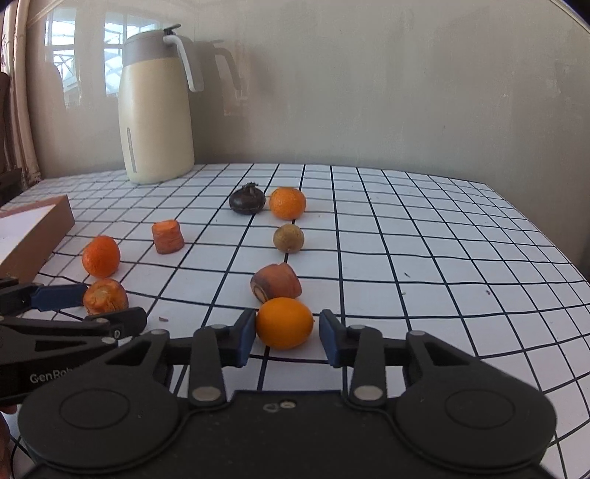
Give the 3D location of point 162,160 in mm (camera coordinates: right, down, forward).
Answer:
(-211, -150, 411)

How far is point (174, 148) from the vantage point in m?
0.41

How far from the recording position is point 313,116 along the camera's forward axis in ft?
1.55

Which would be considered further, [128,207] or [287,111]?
[287,111]

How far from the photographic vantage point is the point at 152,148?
15.46 inches

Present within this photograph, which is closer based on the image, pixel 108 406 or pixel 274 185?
pixel 108 406

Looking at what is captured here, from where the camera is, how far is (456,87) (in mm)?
392

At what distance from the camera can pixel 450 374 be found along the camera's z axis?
5.8 cm

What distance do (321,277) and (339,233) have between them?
3.03 inches

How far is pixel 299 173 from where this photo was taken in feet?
1.46

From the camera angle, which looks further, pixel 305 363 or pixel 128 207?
pixel 128 207

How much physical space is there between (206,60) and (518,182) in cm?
73.3

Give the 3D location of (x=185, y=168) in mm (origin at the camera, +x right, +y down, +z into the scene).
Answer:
(-181, -144, 451)

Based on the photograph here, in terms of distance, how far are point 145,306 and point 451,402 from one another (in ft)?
0.68

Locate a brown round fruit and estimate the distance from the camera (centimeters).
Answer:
(288, 238), 24.0 centimeters

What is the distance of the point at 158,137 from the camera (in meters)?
0.39

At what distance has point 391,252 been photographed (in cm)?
25.4

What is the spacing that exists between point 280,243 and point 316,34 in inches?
16.33

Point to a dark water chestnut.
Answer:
[246,199]
